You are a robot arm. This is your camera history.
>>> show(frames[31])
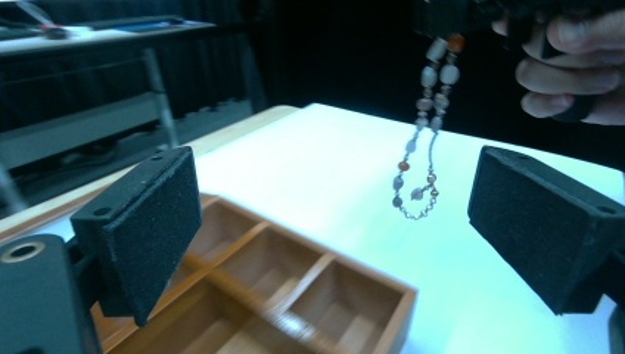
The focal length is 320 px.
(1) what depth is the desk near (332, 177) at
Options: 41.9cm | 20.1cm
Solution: 41.9cm
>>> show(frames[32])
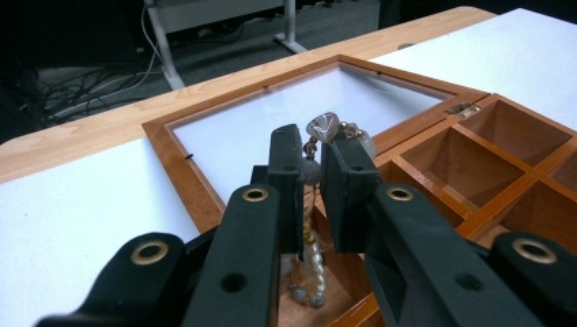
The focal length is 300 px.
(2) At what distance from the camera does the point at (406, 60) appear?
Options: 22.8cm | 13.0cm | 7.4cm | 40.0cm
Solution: 40.0cm
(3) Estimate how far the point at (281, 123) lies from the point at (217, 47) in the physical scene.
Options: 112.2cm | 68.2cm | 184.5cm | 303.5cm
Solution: 184.5cm
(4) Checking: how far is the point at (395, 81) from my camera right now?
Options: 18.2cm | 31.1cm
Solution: 31.1cm
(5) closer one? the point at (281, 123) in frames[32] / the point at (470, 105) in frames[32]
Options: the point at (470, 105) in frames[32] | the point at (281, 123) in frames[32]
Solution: the point at (470, 105) in frames[32]
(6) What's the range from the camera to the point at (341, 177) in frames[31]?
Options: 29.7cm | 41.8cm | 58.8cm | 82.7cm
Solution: 41.8cm
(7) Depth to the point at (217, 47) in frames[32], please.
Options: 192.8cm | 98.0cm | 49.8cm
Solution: 192.8cm
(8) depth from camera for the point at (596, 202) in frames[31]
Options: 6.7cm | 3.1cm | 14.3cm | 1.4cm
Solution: 6.7cm
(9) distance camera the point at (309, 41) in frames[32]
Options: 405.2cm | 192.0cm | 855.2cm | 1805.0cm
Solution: 192.0cm
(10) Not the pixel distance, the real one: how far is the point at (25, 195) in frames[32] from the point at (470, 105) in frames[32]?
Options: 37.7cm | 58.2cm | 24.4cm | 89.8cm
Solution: 37.7cm
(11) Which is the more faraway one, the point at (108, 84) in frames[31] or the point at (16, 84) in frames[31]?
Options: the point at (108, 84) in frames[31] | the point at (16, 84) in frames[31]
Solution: the point at (108, 84) in frames[31]
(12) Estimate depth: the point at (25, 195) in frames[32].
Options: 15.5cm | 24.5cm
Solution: 24.5cm
